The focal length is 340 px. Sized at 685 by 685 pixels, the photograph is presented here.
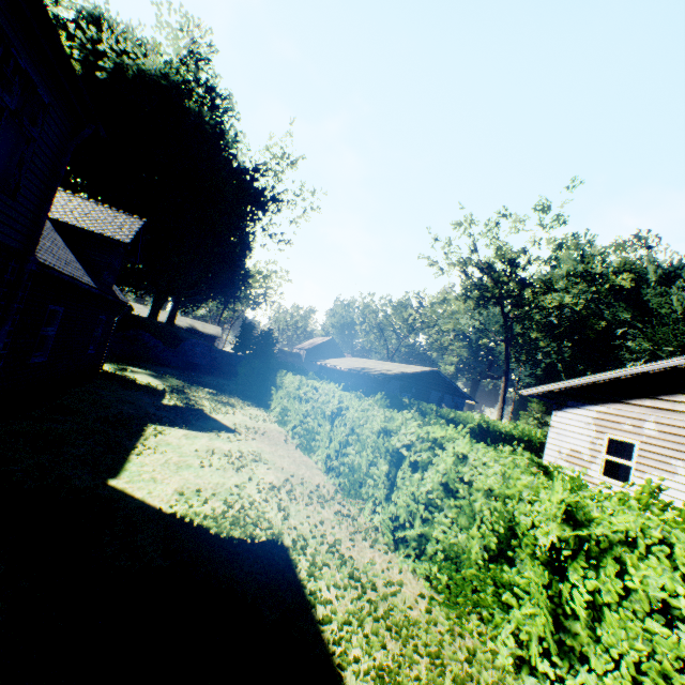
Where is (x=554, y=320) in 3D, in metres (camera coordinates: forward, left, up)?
(57.53, -35.69, 3.69)

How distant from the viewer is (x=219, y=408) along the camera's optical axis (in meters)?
15.1

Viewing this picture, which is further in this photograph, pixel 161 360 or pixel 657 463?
pixel 161 360

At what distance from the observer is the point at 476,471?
18.7 feet

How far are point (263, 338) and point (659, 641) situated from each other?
96.7 ft

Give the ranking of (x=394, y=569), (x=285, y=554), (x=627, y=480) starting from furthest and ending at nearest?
(x=627, y=480), (x=394, y=569), (x=285, y=554)

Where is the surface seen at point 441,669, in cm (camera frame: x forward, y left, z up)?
(373, -108, -356)

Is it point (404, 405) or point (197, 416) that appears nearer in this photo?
point (197, 416)

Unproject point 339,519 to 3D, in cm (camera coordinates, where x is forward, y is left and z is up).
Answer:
(689, 5, -356)

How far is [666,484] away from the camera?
10531 millimetres

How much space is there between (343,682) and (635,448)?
12729mm

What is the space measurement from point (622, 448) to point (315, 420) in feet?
48.4

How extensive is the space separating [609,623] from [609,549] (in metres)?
0.68

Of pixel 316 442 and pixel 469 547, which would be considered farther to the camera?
pixel 316 442

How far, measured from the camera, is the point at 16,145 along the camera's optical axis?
7.16 metres

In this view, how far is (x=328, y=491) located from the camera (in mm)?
8359

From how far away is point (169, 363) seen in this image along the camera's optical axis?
2794 centimetres

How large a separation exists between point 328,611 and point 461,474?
8.76ft

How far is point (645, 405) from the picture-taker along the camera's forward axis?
37.8ft

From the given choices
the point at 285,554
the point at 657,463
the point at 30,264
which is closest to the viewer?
the point at 285,554

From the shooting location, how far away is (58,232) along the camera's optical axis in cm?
1213

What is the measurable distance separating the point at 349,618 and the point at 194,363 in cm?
2802

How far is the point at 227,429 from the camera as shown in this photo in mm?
11898
